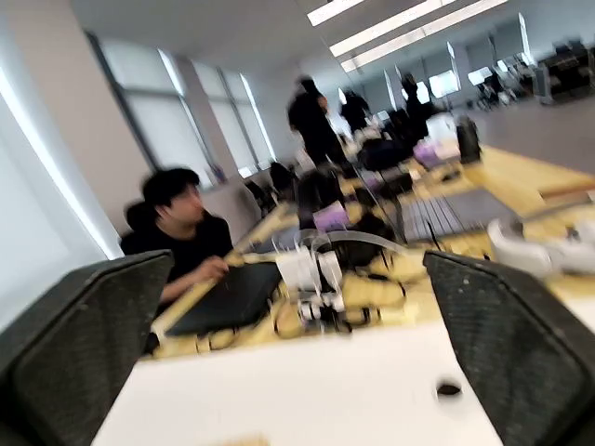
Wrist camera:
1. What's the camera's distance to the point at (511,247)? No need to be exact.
Around 43 centimeters.
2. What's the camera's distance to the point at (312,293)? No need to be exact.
Around 58 centimeters.
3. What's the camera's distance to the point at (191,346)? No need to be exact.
Around 64 centimeters.
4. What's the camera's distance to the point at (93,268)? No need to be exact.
Around 7 centimeters.
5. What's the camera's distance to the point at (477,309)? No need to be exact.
Around 7 centimeters.
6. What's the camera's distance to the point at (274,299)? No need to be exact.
Around 70 centimeters.
